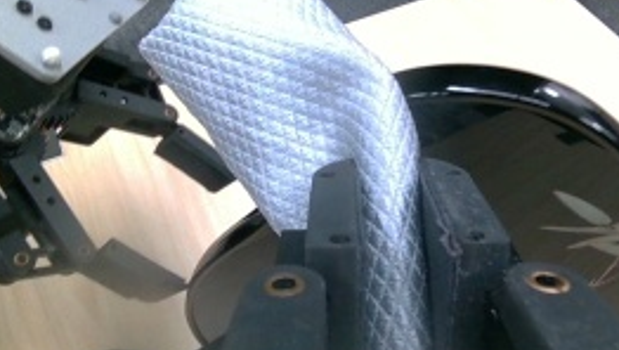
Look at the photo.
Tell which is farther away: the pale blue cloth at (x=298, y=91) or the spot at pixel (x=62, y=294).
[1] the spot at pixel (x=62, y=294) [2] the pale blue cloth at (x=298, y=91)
[1] the spot at pixel (x=62, y=294)

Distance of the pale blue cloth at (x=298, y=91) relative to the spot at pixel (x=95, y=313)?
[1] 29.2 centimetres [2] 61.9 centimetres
[1] 29.2 centimetres

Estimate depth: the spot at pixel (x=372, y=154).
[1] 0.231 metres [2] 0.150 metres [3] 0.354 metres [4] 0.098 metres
[4] 0.098 metres

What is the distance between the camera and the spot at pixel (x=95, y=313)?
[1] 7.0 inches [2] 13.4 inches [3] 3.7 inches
[2] 13.4 inches

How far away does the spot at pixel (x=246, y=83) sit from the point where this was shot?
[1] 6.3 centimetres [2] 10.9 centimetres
[2] 10.9 centimetres

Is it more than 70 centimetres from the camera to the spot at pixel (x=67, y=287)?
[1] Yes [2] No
[2] No

